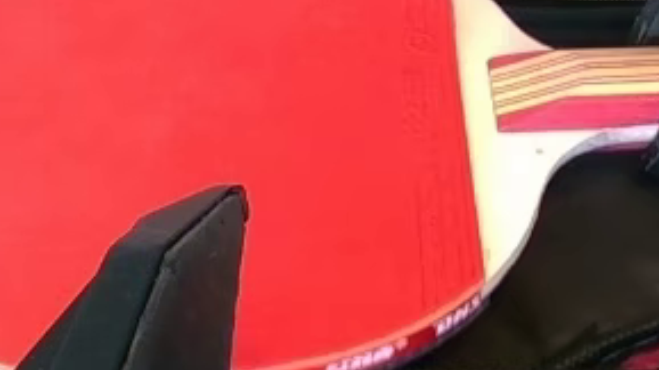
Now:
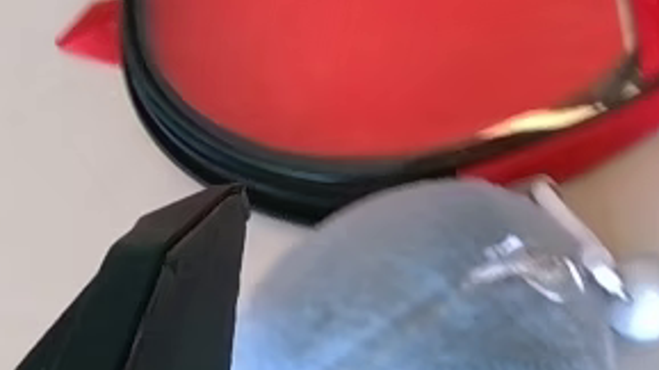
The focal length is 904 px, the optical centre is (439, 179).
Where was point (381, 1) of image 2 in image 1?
hidden
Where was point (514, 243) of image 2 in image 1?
out of view
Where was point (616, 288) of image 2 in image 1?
out of view
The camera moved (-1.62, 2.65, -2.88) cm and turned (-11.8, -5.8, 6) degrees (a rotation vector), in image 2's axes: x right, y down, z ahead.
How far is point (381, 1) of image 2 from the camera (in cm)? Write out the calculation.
Match in image 1: hidden, so can't triangulate
Depth by eye ≈ 27.2 cm
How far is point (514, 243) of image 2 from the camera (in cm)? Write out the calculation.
Match in image 1: out of view, so can't triangulate
Depth by eye ≈ 19.1 cm
